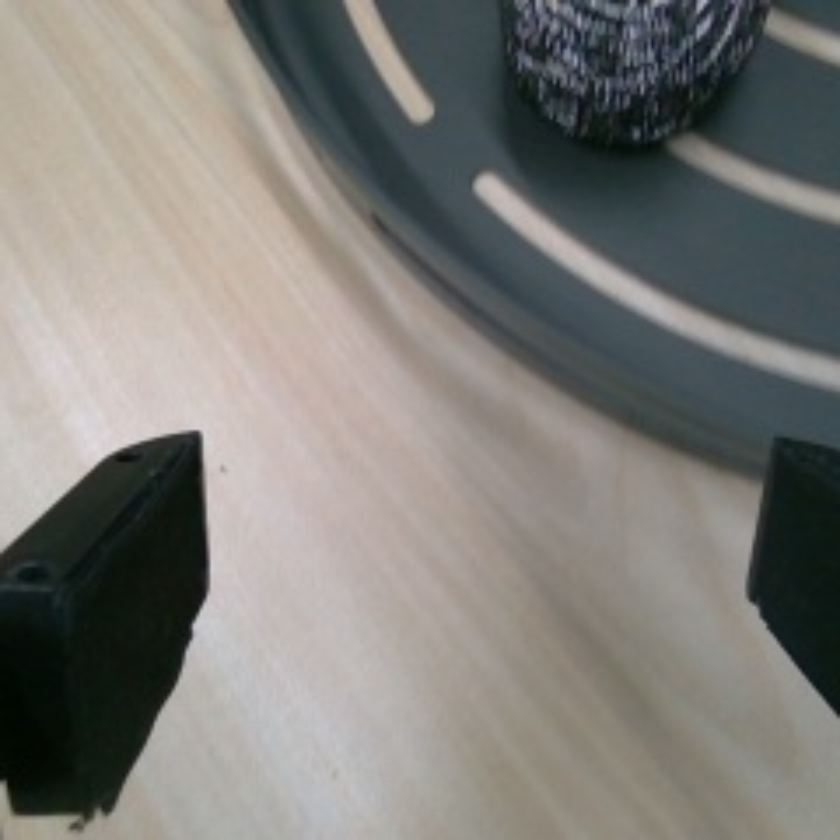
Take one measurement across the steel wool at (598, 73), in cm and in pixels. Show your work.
Real size ≈ 5.1 cm
Edge pixels: (512, 73), (736, 73)
Size in pixels = 736 − 512 = 224 px
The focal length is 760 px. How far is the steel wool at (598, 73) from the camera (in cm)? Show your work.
Depth = focal length × real size ÷ size in pixels = 760 × 5.1 ÷ 224 = 17.3 cm
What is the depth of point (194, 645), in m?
0.193
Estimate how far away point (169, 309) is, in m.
0.208
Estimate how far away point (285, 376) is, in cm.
20.0
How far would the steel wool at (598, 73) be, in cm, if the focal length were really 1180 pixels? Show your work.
Depth = focal length × real size ÷ size in pixels = 1180 × 5.1 ÷ 224 = 26.9 cm
